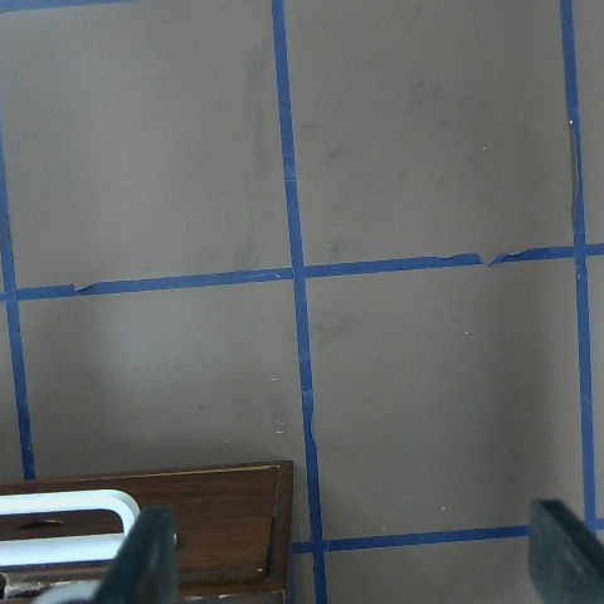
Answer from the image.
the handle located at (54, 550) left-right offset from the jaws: 6 in to the left
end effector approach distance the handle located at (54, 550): 7 in
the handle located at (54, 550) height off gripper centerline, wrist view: 4 in down
